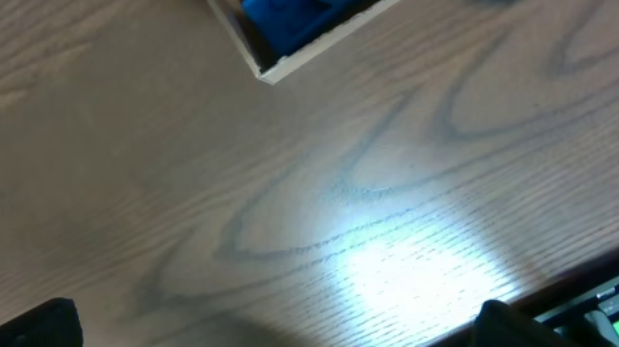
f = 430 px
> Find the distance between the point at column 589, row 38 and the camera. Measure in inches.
13.5 inches
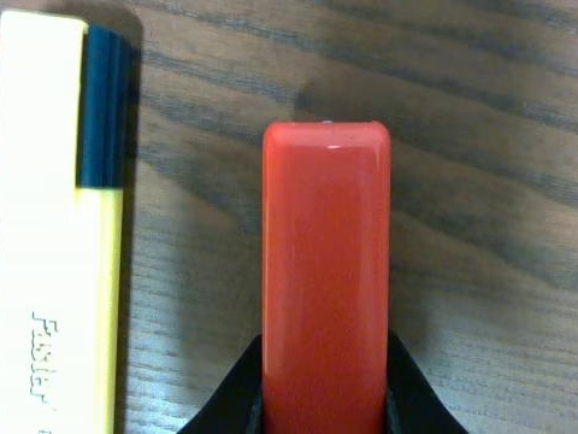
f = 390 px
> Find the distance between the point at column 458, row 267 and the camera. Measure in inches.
3.7 inches
